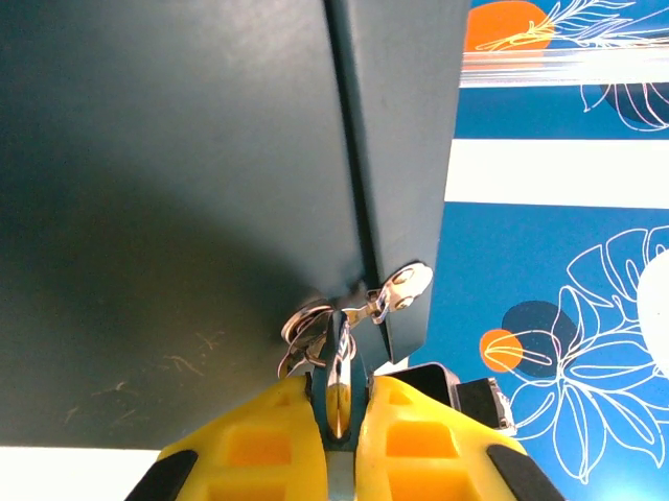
Operator: Compare the depth of the surface at x=310, y=386 and the surface at x=412, y=469; which is closer to the camera?
Robot: The surface at x=412, y=469
Operator: Nearer to camera: the surface at x=461, y=252, or the surface at x=229, y=462?
Robot: The surface at x=229, y=462
Operator: Range to the surface at x=427, y=434 (millimetres)? No need to be exact. Don't use digits.
Robot: Seventy-one millimetres
